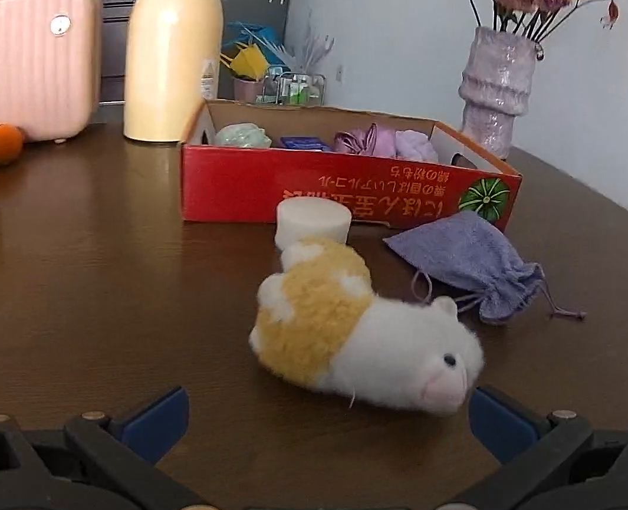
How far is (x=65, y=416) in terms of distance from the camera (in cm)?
18.4

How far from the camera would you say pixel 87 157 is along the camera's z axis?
0.511 m

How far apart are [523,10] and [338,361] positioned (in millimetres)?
604

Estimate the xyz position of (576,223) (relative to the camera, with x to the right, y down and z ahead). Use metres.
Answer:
(0.359, -0.048, 0.528)

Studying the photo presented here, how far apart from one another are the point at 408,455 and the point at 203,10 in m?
0.577

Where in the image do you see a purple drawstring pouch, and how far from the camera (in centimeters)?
(469, 266), 31.5 centimeters

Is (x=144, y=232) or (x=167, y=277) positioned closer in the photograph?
(x=167, y=277)

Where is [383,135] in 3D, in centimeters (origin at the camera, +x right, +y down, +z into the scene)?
(7.7, -13.6, 48.2)

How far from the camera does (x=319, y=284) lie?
0.708ft

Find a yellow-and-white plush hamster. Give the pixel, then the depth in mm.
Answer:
(363, 334), 202 mm

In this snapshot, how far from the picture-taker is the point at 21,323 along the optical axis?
0.773ft

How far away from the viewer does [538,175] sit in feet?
2.357

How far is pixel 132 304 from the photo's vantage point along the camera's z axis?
10.64 inches

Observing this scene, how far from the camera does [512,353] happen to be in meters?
0.273

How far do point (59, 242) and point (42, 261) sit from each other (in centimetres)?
3.0

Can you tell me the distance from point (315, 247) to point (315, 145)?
31.8 centimetres

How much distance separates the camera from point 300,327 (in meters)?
0.207

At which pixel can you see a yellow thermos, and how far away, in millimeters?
(171, 39), 519 millimeters

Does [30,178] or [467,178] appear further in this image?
[30,178]

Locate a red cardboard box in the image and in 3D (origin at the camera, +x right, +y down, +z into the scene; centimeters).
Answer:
(334, 187), at (1.7, -5.9, 38.0)

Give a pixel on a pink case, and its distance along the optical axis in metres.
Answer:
(6, 63), 0.455 metres

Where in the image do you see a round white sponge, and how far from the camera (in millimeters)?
(314, 223), 335 millimeters

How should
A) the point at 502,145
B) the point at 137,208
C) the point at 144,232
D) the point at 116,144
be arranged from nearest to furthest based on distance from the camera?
1. the point at 144,232
2. the point at 137,208
3. the point at 116,144
4. the point at 502,145
